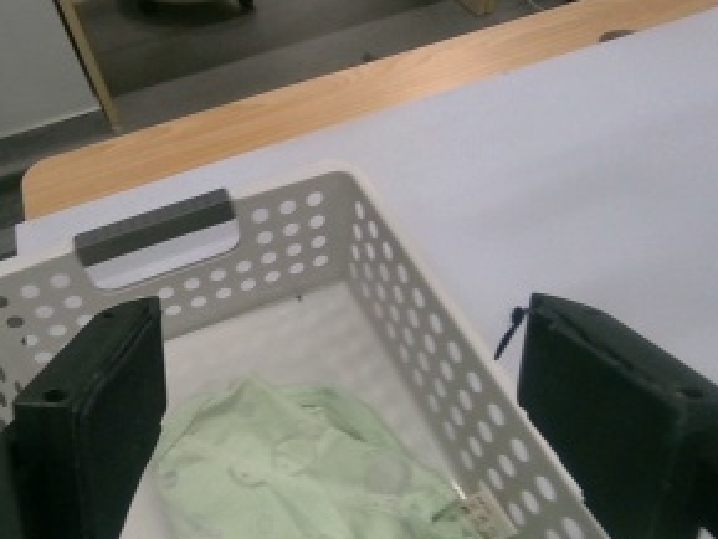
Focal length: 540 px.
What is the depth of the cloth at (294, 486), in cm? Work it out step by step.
Real size ≈ 12.7 cm
Endpoints: (160, 486), (450, 486)
Size in the image = 450 - 160 = 290 px
Depth = focal length × real size / size in the image = 540 × 12.7 / 290 = 23.6 cm
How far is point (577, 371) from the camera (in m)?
0.09
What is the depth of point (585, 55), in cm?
44.6
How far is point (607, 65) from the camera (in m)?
0.44
